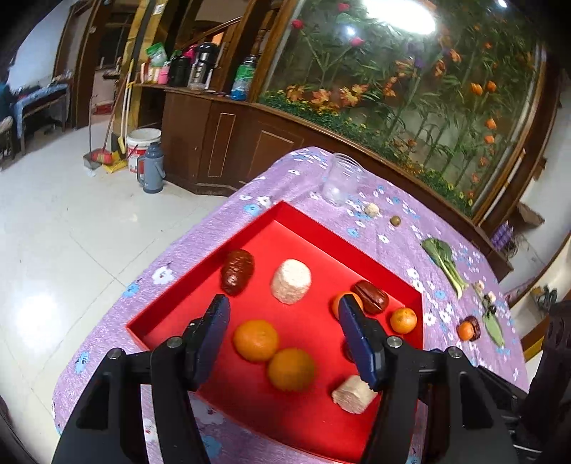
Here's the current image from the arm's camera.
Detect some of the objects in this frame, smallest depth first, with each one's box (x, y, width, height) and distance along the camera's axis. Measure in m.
red tray: [126, 202, 297, 260]; 0.130 m
beige cylindrical food piece: [332, 375, 46, 39]; 0.131 m
orange fruit: [267, 348, 48, 44]; 0.135 m
orange fruit: [233, 320, 46, 42]; 0.144 m
dried red date: [221, 249, 33, 47]; 0.186 m
beige cylindrical food piece: [271, 259, 40, 45]; 0.194 m
orange fruit: [390, 308, 27, 26]; 0.218 m
dried red date: [352, 280, 37, 35]; 0.227 m
clear glass jar: [322, 153, 41, 54]; 0.377 m
green leafy vegetable: [421, 238, 48, 61]; 0.420 m
white bucket: [126, 128, 35, 45]; 1.250 m

